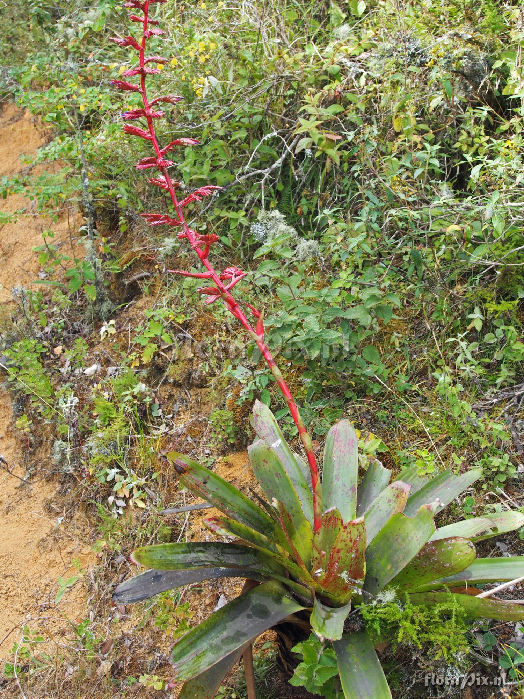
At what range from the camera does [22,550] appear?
3.16 m

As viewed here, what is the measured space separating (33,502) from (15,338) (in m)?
1.29

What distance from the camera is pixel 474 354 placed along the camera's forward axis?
2.80 m

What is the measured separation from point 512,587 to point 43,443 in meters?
2.92

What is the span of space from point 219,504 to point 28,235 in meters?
3.75

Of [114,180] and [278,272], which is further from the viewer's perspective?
[114,180]

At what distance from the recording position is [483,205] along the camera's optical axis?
107 inches

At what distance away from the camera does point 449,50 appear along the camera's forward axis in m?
3.13

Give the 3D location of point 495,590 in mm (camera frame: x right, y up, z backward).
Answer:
(732, -757, -1658)

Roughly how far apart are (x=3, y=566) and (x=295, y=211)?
9.43 ft

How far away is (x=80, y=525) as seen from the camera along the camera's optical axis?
3.15 m

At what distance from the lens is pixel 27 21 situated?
5.21 metres

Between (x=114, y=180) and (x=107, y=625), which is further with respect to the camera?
(x=114, y=180)

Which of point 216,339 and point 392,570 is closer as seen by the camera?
point 392,570

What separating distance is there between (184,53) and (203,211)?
47.6 inches

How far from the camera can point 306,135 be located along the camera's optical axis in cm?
361

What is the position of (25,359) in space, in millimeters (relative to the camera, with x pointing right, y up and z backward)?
(-1599, -67, -3576)

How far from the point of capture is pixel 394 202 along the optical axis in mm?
2996

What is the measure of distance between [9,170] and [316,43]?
3.08m

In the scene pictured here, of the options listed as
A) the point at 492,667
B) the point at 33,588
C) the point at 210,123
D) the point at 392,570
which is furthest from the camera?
the point at 210,123

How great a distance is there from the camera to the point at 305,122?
3.19m

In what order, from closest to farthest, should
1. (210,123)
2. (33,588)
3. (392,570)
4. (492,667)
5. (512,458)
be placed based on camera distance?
(392,570) < (492,667) < (512,458) < (33,588) < (210,123)

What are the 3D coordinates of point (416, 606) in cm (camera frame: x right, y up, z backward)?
(51, -85, -176)
